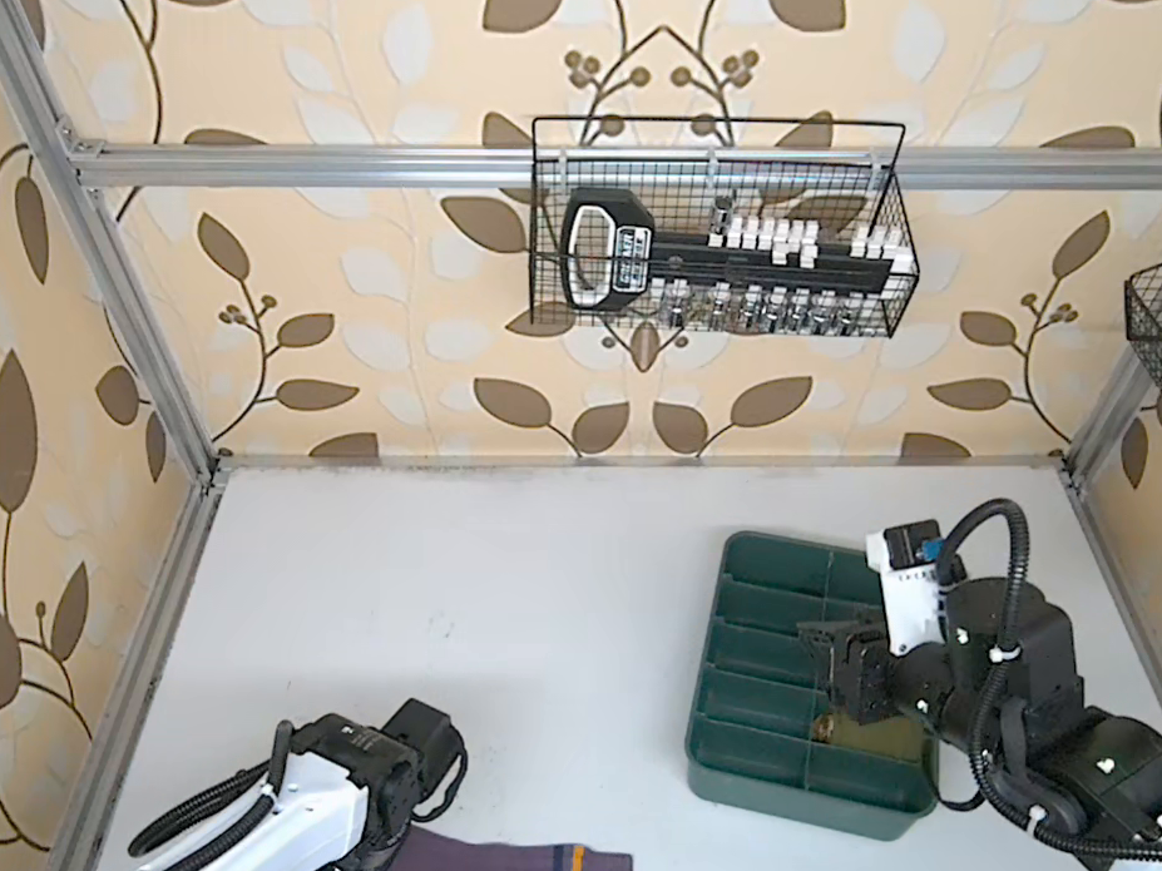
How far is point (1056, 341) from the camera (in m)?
1.108
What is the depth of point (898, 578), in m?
0.659
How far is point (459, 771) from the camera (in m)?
0.738
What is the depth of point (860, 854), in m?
0.894
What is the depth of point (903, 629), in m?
0.657
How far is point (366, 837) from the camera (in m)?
0.606
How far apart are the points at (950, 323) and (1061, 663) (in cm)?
66.6
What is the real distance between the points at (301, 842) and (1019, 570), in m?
0.439
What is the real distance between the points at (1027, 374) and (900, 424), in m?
0.160
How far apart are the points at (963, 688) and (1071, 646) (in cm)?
6.5
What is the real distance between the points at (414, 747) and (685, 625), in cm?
43.1
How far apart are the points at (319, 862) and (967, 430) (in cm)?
100.0
